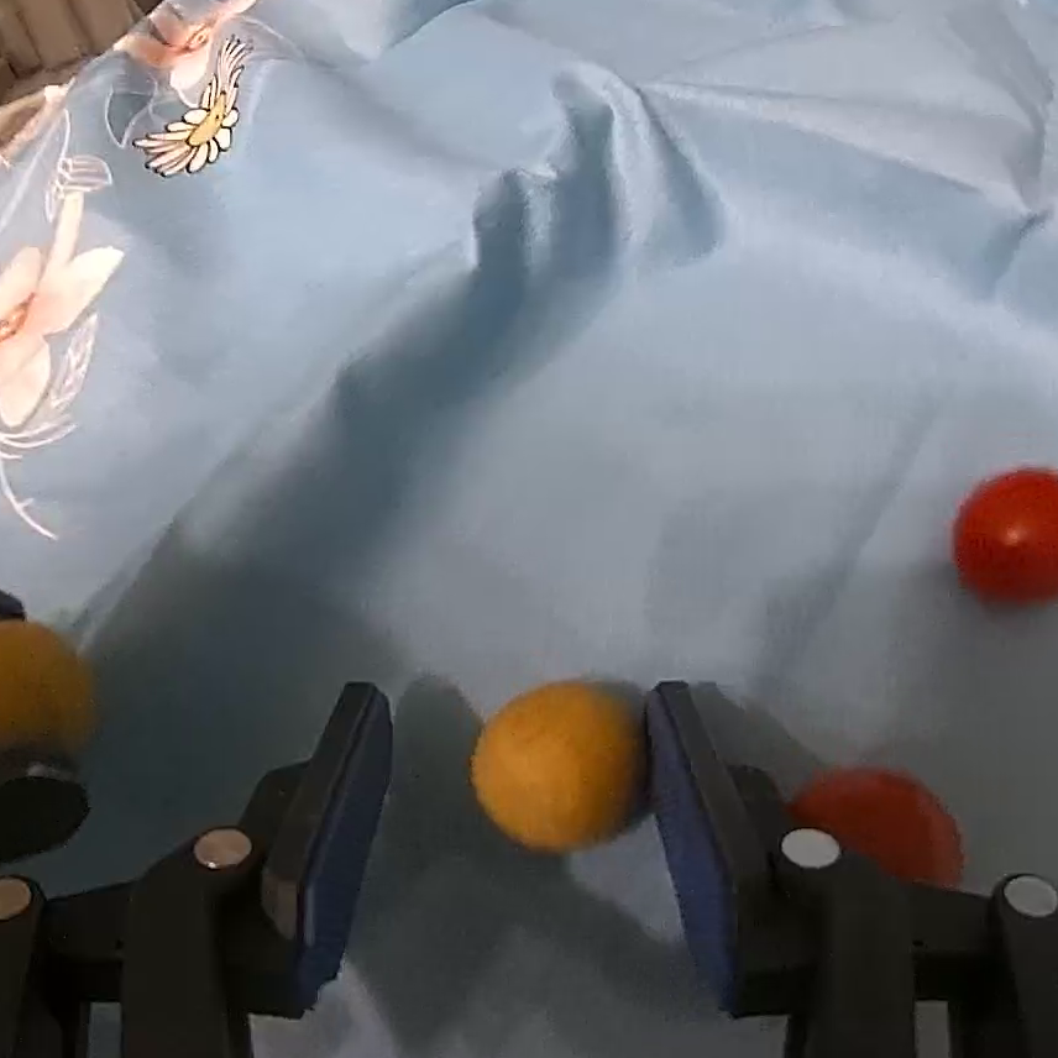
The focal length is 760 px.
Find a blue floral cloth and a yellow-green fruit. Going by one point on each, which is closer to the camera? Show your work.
Blue floral cloth: pixel (477, 307), depth ≈ 15.1 cm
Yellow-green fruit: pixel (560, 758), depth ≈ 10.5 cm
Compare the depths: 10.5 < 15.1
Closer: yellow-green fruit
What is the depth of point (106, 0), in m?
1.288
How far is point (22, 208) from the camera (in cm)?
23.4
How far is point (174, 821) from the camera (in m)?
0.121
